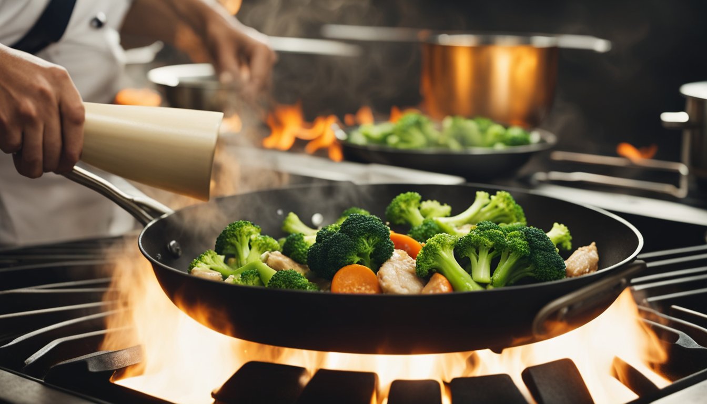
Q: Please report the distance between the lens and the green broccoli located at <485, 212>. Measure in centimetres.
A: 83.4 centimetres
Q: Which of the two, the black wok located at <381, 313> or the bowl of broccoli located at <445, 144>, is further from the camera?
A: the bowl of broccoli
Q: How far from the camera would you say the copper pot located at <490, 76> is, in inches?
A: 45.1 inches
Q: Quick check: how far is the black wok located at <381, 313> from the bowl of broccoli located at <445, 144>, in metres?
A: 0.487 metres
